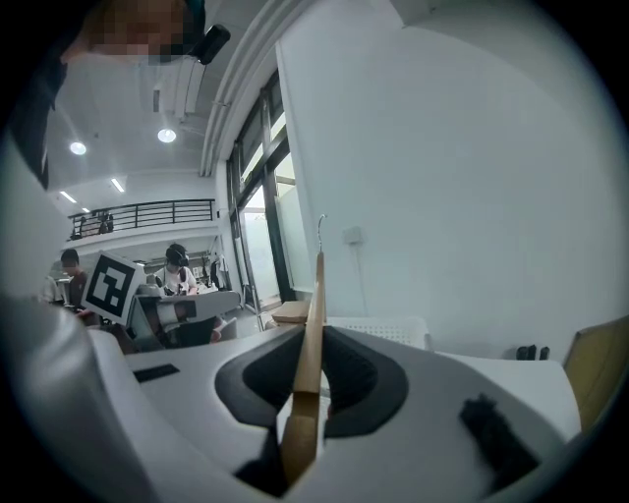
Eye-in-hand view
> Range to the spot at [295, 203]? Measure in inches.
It's roughly 70.5 in from the lens.
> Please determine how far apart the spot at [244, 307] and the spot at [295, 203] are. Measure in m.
I'd say 3.540 m.
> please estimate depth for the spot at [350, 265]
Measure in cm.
Maybe 82.8 cm.
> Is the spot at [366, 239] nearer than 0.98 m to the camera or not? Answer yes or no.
Yes
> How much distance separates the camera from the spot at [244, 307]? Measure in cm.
Its depth is about 386.9 cm.
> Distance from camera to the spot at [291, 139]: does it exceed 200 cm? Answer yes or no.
No
